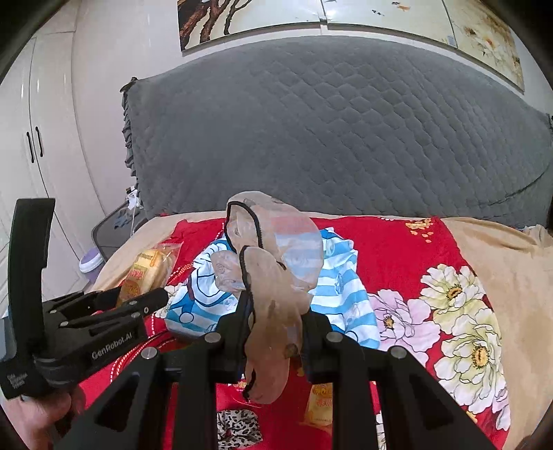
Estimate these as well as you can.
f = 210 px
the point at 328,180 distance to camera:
23.8 inches.
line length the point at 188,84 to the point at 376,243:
29.7 inches.
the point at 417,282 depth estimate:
13.0 inches.
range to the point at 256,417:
8.0 inches.
